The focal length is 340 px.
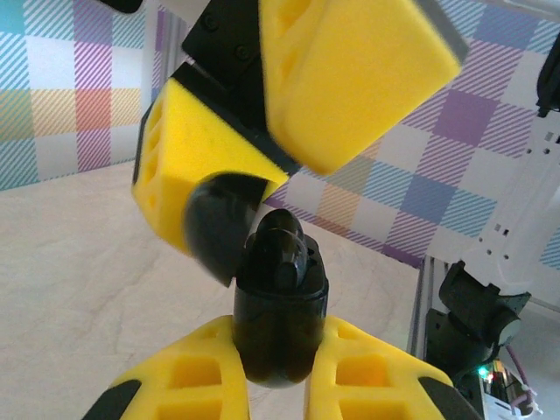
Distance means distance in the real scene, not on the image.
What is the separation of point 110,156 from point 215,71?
79.1 cm

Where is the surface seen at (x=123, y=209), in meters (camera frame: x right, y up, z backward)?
(-0.282, 0.003, -0.637)

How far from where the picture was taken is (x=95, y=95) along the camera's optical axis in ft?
2.392

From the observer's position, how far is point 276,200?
2.901ft

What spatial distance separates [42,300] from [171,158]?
1.368 ft

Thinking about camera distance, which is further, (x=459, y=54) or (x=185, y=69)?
(x=185, y=69)

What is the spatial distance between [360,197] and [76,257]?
577mm

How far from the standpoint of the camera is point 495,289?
0.383 metres

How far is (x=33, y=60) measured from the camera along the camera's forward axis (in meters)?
0.592

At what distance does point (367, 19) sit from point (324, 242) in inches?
26.08

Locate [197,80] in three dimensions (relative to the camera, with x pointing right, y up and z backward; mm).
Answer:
(-29, 48, -126)

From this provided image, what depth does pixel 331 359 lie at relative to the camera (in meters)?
0.066

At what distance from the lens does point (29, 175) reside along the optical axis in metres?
0.656

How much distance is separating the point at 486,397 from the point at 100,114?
0.862m

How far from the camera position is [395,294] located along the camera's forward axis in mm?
598

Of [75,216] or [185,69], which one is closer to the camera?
[185,69]

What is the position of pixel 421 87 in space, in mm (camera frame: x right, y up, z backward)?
(27, 23, -62)

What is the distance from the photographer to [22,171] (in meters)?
0.641

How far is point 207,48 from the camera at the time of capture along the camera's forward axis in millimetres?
127

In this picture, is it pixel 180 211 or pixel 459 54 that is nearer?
pixel 459 54

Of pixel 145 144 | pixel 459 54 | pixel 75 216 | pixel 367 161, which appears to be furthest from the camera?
pixel 367 161

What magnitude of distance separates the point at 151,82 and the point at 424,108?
647 millimetres

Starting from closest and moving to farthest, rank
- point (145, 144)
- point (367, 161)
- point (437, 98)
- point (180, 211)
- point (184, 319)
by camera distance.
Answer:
point (180, 211) → point (145, 144) → point (184, 319) → point (437, 98) → point (367, 161)
